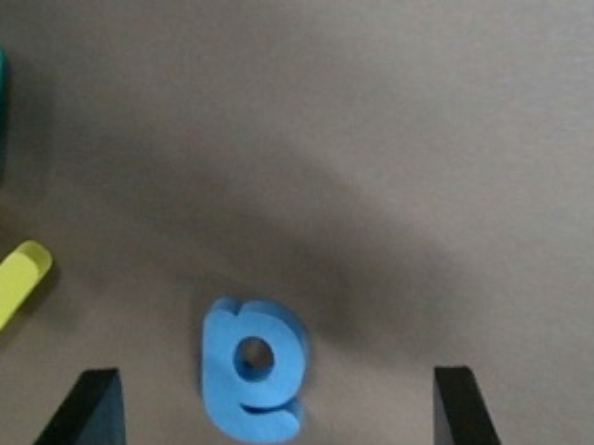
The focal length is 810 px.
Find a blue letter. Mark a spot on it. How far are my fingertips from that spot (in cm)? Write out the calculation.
Where the fingertips would meet: pixel (277, 400), depth: about 16.4 cm
Blue letter: pixel (254, 406), depth: about 19.2 cm
Ahead = object depth - fingertip depth = 19.2 - 16.4 = 2.8 cm
Right of the fingertips: about -0.7 cm
Down from the fingertips: about 1.2 cm
Total distance = sqrt(ahead^2 + right^2 + down^2) = sqrt(2.8^2 + (-0.7)^2 + 1.2^2) = 3.1 cm
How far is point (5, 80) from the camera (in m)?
0.188
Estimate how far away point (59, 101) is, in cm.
18.8
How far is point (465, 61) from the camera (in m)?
0.177
